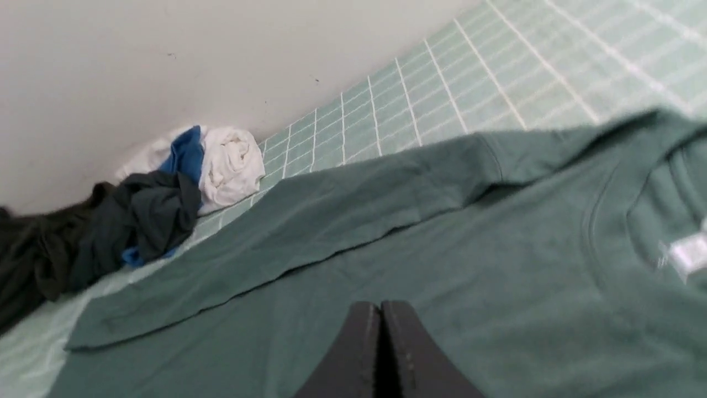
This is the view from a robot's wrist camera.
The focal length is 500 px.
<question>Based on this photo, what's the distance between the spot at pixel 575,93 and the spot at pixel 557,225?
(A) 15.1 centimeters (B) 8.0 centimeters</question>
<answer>(A) 15.1 centimeters</answer>
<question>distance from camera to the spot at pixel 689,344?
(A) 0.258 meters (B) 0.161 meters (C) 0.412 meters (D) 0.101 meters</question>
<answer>(A) 0.258 meters</answer>
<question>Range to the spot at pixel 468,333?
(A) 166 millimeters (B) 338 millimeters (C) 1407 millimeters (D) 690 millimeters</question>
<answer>(B) 338 millimeters</answer>
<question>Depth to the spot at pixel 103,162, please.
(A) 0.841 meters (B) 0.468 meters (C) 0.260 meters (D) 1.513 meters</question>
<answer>(A) 0.841 meters</answer>
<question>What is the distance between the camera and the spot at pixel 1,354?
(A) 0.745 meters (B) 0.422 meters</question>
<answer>(A) 0.745 meters</answer>
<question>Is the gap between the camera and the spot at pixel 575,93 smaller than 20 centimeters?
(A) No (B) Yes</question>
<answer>(A) No</answer>
